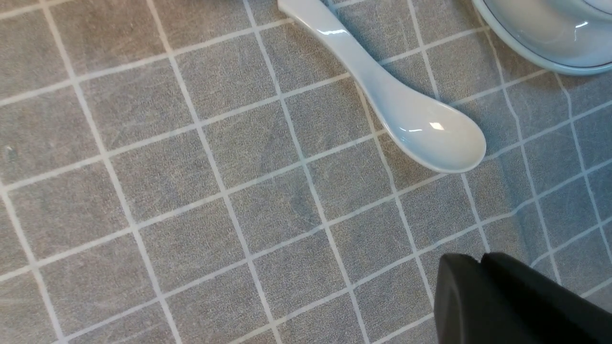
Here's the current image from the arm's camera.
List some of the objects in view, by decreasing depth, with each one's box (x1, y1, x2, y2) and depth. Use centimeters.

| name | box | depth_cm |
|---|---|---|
| white bowl | [472, 0, 612, 75] | 28.1 |
| white ceramic spoon | [278, 0, 486, 173] | 25.6 |

